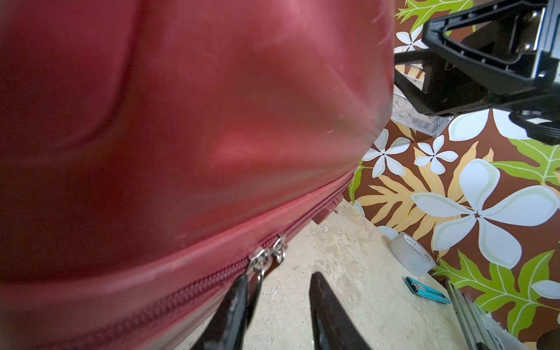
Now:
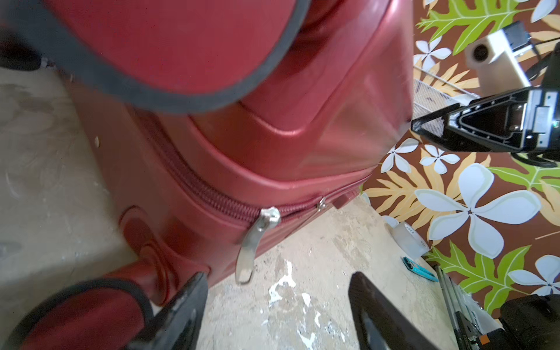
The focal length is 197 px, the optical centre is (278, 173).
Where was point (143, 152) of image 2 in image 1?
out of view
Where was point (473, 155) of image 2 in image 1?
[473, 149]
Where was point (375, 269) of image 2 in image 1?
[370, 300]
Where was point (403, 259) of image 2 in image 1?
[406, 280]
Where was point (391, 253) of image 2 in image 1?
[390, 275]
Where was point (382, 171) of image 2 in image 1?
[374, 175]
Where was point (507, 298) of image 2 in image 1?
[535, 316]
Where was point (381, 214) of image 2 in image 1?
[377, 225]
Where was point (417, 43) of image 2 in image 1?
[398, 34]
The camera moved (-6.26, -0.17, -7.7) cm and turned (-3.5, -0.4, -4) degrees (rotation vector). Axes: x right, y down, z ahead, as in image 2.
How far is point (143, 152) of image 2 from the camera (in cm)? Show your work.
Match in image 1: out of view, so can't triangulate
Estimated depth ≈ 11.2 cm
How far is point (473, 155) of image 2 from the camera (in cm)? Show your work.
Match in image 1: (473, 149)
Lens distortion: small
With the camera's turn undone = (473, 149) rotated by (3.5, 0.4, 4) degrees = (479, 150)
Disparity in x = 479 - 473 = 6 px, too small to triangulate
Estimated depth ≈ 58.8 cm
